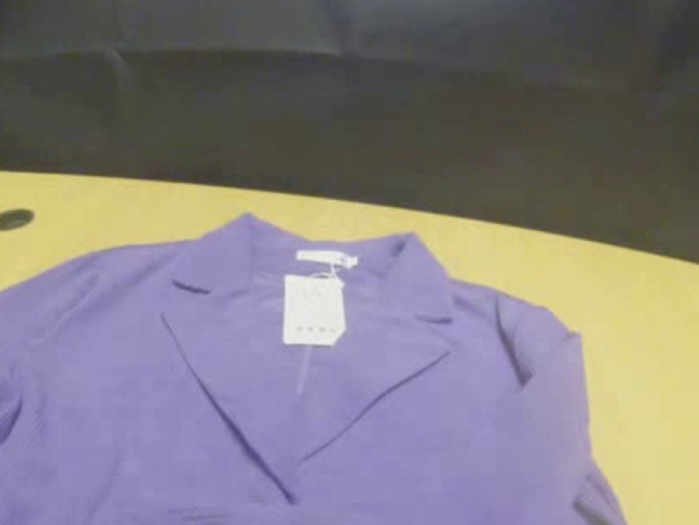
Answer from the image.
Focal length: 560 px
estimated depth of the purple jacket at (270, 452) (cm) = 28.3
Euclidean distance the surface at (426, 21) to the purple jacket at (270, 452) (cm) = 50.2
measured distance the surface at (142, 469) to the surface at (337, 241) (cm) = 32.2
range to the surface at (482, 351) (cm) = 40.0
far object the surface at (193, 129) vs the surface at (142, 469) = surface at (193, 129)
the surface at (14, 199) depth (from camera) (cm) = 56.1
